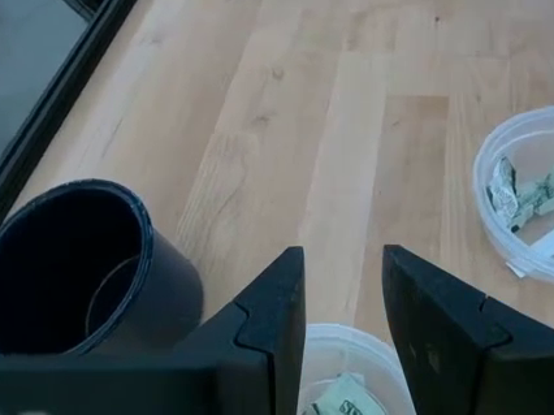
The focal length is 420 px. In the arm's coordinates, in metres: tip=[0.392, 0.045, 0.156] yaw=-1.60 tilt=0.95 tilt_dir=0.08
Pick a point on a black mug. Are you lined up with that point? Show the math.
Black mug: at (77, 271)
Spot straight below the gripper: (359, 356)
Gap right in the picture ≈ -0.181 m
Gap up in the picture ≈ 0.061 m
Picture right, in the arm's axes = (cos(yaw), sin(yaw)) = (cos(-1.60), sin(-1.60)) = (-0.029, -1.000)
Picture up, in the arm's axes = (-sin(yaw), cos(yaw)) = (1.000, -0.029)
Move = gap right × picture right + gap up × picture up = -0.181 × (-0.029, -1.000) + 0.061 × (1.000, -0.029) = (0.066, 0.179) m
Target = tip + move = (0.392, 0.045) + (0.066, 0.179) = (0.458, 0.224) m
Distance to move = √(0.066² + 0.179²) = 0.191 m
Lined up (within 0.02 m)? 0.191 ≥ 0.02, so no
